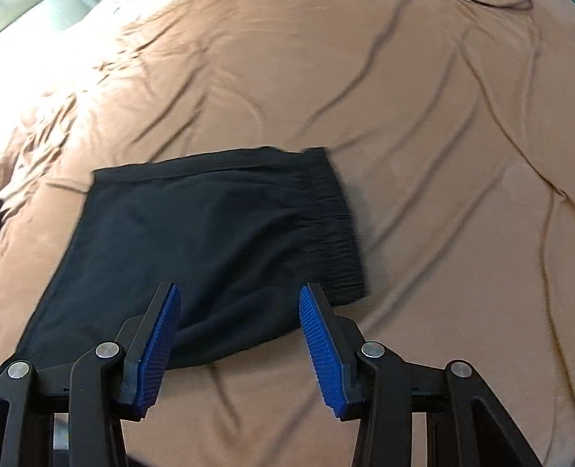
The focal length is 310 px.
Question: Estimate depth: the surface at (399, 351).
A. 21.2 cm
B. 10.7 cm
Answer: A

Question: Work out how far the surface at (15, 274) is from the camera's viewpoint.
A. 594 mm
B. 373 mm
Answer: B

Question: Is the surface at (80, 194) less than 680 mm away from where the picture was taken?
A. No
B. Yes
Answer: B

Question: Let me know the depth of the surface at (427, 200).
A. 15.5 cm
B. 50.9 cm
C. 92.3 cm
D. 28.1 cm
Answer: D

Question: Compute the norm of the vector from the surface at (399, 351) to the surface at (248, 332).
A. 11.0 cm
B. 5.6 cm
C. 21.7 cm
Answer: A

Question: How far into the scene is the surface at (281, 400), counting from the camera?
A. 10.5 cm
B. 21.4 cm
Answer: B

